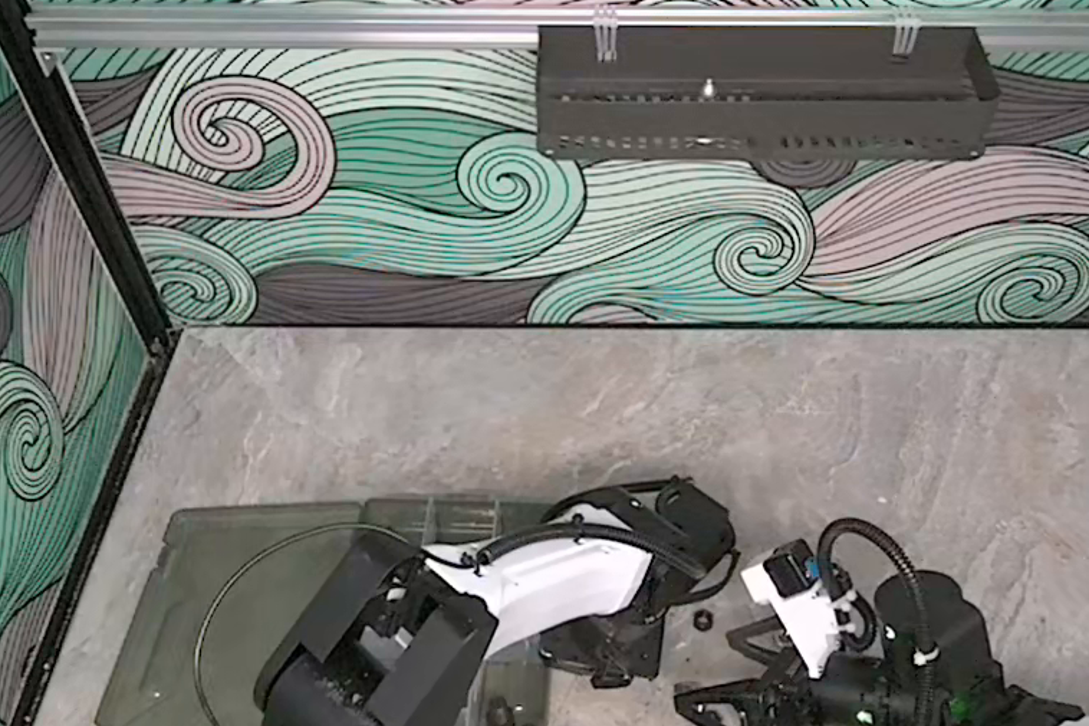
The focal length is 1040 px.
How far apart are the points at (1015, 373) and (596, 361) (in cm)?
48.1
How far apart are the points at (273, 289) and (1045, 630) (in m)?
0.919
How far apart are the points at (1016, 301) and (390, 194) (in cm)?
74.6
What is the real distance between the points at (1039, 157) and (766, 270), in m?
0.314
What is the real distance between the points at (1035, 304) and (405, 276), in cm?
75.9
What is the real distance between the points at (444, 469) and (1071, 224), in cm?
74.9
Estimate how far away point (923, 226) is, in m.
1.175
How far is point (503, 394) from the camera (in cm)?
117.8
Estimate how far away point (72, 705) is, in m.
0.932
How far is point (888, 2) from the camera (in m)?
0.968
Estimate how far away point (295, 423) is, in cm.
115.0
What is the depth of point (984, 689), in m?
0.685
